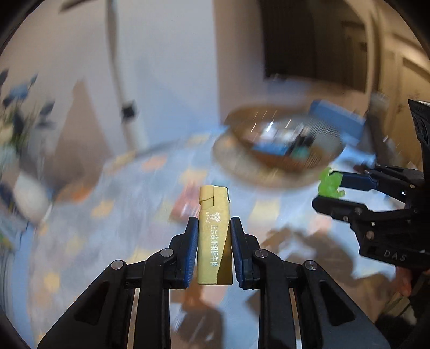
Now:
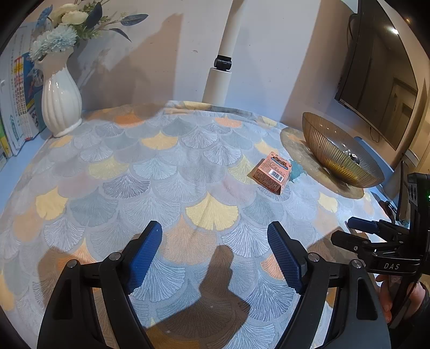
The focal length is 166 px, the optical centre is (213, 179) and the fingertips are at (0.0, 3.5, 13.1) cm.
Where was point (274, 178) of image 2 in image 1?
[188, 214]
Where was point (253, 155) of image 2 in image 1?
[175, 191]
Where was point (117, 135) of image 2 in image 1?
[75, 214]
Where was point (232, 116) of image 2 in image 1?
[159, 153]
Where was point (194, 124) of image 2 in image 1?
[124, 181]
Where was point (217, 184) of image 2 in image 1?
[143, 236]
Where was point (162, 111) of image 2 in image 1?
[102, 174]
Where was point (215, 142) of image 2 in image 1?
[140, 193]
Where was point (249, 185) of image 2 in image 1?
[170, 227]
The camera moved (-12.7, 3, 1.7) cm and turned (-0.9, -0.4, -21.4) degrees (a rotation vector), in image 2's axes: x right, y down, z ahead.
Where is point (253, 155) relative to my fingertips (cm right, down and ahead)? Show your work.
Same point in image 1: (175, 191)
Lens distortion: small
Without the rotation = (175, 191) rotated by (0.9, 0.4, 21.4) degrees = (175, 174)
Shift in x = 175 − 253 = -78 px
Pixels from centre = 175 − 213 = -38 px
Depth = (focal length × move right − pixels from centre × move ahead) / shift = (166 × (-12.7) − (-38) × 1.7) / (-78) = (-2108.2 − (-64.6)) / (-78) = -2043.6 / (-78) = 26.2 cm
Right of the camera ≈ 6.6 cm
Down from the camera ≈ -4.0 cm
Offset = (right, down, depth) − fingertips = (6.6, -4.0, 26.2) − (0.0, 3.5, 13.1) = (6.6, -7.5, 13.1) cm
Between the fingers? no
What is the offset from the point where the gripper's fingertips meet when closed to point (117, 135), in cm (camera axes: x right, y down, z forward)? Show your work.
Same point in image 1: (75, 214)
Lens distortion: too large to triangulate
Depth ≈ 23.0 cm
Right of the camera ≈ -15.4 cm
Down from the camera ≈ -7.1 cm
Offset = (right, down, depth) − fingertips = (-15.4, -7.1, 23.0) − (0.0, 3.5, 13.1) = (-15.4, -10.6, 9.9) cm
Between the fingers? no
